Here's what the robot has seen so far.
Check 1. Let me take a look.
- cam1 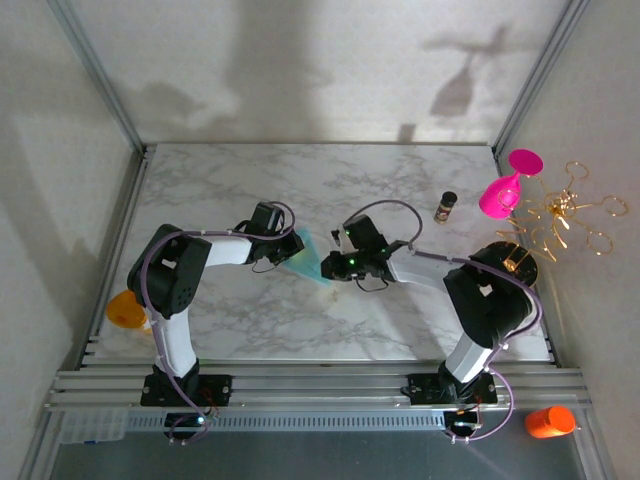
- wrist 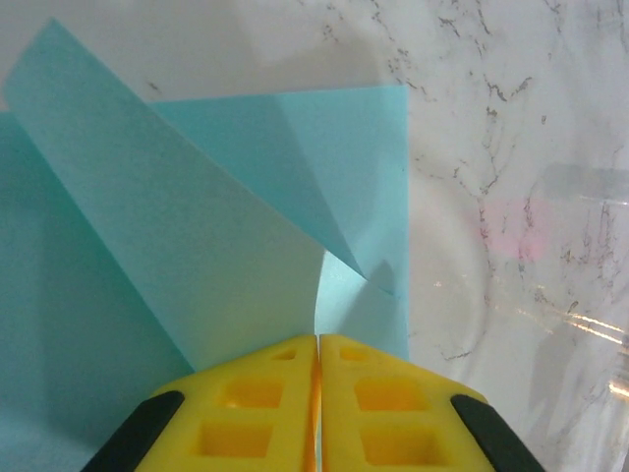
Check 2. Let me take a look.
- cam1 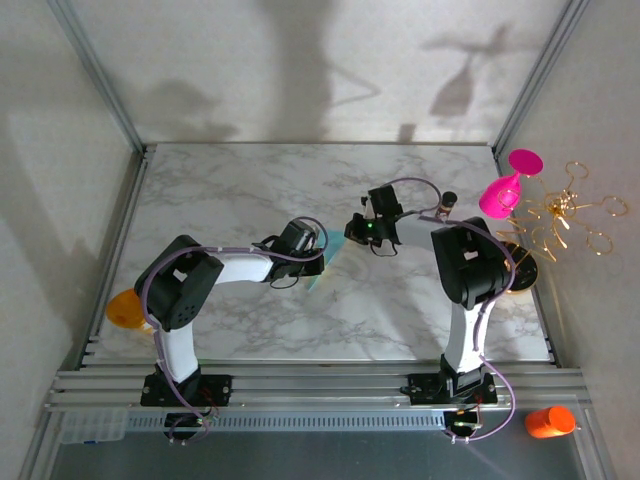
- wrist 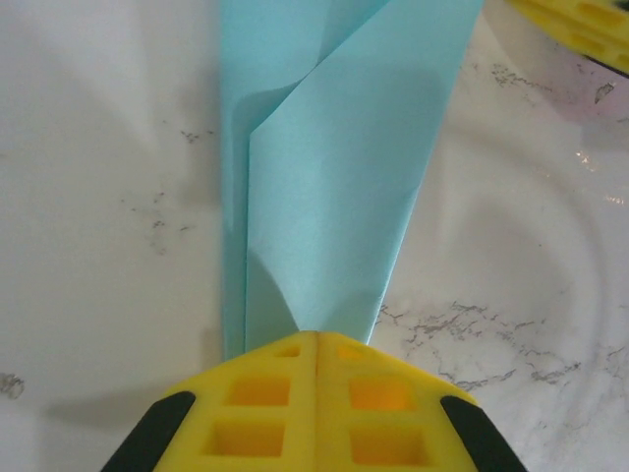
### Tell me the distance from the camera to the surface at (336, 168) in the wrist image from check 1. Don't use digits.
nine centimetres

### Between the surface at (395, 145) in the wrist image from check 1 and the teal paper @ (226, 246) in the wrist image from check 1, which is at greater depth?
the surface at (395, 145) in the wrist image from check 1

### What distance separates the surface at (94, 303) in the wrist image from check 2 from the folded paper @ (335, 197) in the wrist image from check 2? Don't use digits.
six centimetres

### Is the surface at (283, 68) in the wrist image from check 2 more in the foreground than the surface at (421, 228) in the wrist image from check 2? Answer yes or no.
yes

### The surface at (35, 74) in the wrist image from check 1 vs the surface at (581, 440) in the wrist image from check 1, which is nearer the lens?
the surface at (35, 74) in the wrist image from check 1

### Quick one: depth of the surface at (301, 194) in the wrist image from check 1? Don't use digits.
eight centimetres

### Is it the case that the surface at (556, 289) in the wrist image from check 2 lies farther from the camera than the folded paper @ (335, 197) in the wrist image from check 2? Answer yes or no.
yes

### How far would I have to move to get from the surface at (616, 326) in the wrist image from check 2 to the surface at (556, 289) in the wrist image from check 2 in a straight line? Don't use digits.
five centimetres

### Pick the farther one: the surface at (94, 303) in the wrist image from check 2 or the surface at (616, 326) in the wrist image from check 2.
the surface at (616, 326) in the wrist image from check 2

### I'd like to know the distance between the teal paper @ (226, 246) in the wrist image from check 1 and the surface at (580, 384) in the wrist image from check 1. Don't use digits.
thirty-one centimetres

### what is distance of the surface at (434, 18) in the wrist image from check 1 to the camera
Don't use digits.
ten centimetres

